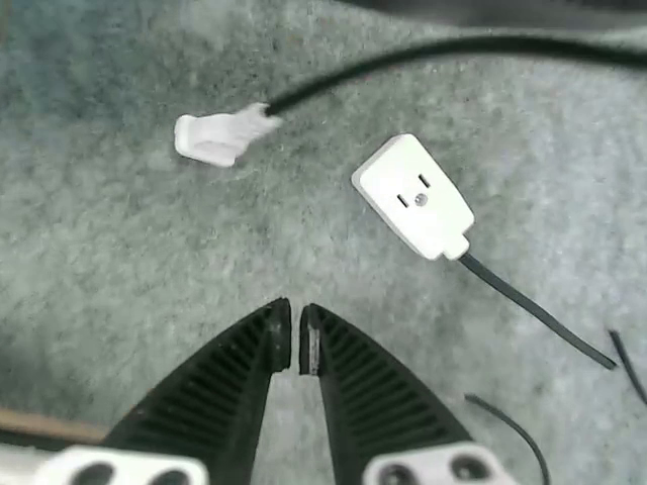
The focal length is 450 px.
Query: From this vantage point, how far off is the outlet socket at 414,197?
Result: 19.1 centimeters
Query: Estimate how far from the lens the loose plug at 211,140 is.
Result: 18.3 centimeters
Query: Work out how far pixel 483,316 is from the camera's viewpoint.
Result: 23.0 centimeters
